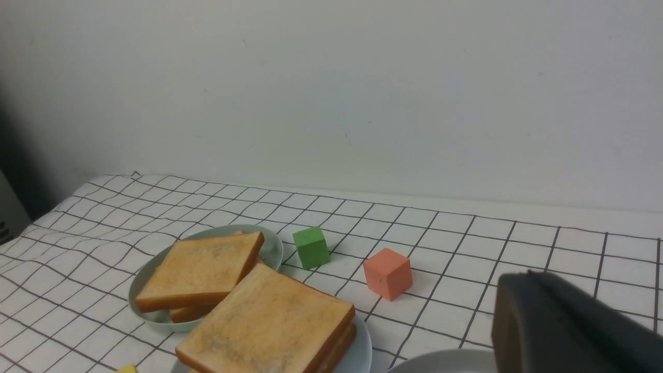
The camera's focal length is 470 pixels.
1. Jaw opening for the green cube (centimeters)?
3.5
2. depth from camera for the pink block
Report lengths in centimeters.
47.6
